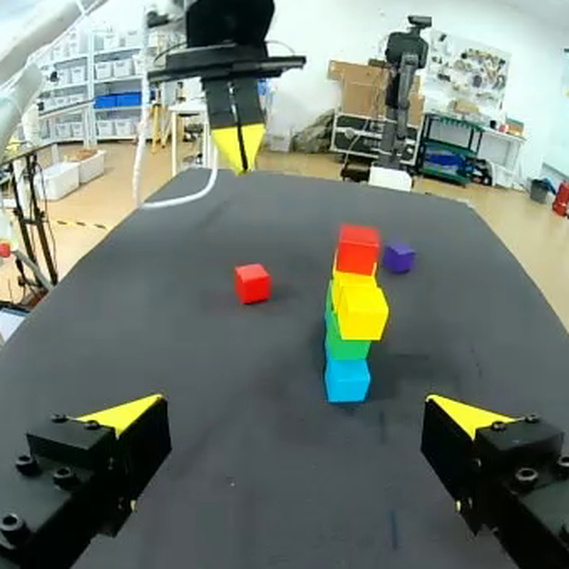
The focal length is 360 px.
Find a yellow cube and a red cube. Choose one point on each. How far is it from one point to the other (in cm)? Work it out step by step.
Yellow cube: pixel (362, 313), depth ≈ 25.3 cm
Red cube: pixel (358, 243), depth ≈ 27.4 cm
Offset across the image ≈ 5.3 cm
Depth offset = 27.4 - 25.3 = 2.1 cm
Total distance = √(offset across the image² + depth offset²) = √(5.3² + 2.1²) = 5.7 cm
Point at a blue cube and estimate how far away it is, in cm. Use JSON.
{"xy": [348, 380], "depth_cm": 27.3}
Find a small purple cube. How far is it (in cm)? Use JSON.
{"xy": [400, 256], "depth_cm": 46.0}
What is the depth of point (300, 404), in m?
0.278
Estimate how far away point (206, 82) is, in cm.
25.5
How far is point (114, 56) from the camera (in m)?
3.447
